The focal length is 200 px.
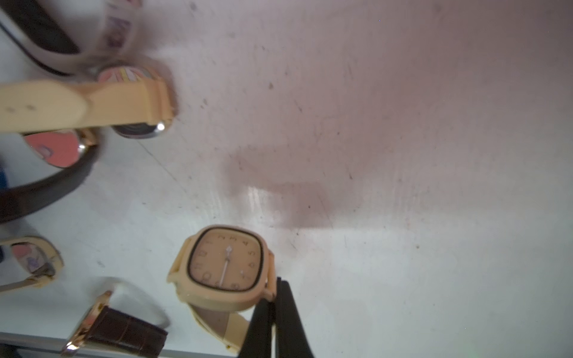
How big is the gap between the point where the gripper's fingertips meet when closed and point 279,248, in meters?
0.04

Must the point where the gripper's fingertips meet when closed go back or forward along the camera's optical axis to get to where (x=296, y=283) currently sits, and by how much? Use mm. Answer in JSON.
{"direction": "forward", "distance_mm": 45}

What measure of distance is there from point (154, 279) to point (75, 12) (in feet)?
0.53

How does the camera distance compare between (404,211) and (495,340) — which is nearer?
(404,211)

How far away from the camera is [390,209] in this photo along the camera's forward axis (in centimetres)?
11.0

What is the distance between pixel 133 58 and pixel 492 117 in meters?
0.17

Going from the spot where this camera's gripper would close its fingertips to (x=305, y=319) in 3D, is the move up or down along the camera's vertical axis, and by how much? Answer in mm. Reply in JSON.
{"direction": "down", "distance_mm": 50}

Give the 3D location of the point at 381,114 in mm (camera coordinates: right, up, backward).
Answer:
(48, 28, -93)

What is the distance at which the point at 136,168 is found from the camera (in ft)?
0.40

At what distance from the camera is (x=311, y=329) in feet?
0.51

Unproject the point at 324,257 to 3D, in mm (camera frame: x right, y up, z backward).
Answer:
(30, -47, -128)

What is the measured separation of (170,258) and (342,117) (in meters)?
0.14

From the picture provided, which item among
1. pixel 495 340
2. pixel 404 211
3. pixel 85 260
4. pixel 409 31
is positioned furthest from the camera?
pixel 85 260

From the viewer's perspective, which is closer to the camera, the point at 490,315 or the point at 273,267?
the point at 273,267

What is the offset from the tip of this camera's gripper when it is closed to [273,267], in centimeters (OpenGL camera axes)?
(-0.3, 1.5, 0.8)

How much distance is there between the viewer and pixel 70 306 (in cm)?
18.8

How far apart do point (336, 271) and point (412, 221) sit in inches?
2.14

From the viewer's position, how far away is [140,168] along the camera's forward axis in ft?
0.39

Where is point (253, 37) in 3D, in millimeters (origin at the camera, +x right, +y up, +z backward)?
(-10, 57, -87)

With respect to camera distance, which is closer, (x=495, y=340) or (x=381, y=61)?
(x=381, y=61)

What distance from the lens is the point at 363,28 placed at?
0.268 ft

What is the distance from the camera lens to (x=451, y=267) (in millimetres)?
118

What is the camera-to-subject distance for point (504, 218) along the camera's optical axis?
10.3cm

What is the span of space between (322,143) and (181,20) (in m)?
0.08

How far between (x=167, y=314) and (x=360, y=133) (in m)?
0.20

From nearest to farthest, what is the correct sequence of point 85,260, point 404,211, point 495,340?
1. point 404,211
2. point 495,340
3. point 85,260

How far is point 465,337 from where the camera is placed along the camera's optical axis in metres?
0.14
